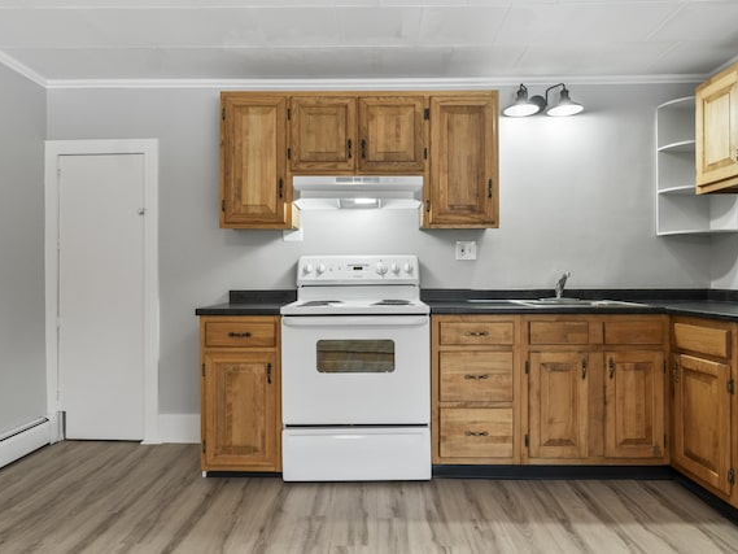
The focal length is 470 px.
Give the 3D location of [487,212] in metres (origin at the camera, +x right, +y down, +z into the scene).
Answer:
(0.72, -0.39, 2.86)

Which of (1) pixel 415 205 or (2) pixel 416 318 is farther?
(1) pixel 415 205

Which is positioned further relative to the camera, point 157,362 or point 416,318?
point 157,362

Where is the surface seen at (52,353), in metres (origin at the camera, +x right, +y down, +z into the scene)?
(-2.14, 0.52, 3.18)

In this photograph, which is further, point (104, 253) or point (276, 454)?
point (104, 253)

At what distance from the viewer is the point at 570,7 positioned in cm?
231

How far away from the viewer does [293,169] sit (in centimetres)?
286

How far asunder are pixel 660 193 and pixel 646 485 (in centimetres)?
179

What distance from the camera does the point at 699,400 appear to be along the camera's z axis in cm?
230

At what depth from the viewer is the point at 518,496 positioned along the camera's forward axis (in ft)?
7.82

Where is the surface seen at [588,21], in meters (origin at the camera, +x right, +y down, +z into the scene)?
(1.13, -1.32, 2.44)

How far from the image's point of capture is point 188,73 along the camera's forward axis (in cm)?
307

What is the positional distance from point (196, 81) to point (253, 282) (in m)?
1.41

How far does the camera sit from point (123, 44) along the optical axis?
269cm

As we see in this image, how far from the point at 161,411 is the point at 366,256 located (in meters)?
1.73

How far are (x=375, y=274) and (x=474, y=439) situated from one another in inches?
45.4

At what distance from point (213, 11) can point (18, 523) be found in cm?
257

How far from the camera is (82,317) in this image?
3177 millimetres

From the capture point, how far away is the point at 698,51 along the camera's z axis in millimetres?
2784

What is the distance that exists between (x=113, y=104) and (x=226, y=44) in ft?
3.57

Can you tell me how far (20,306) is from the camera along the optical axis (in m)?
2.95
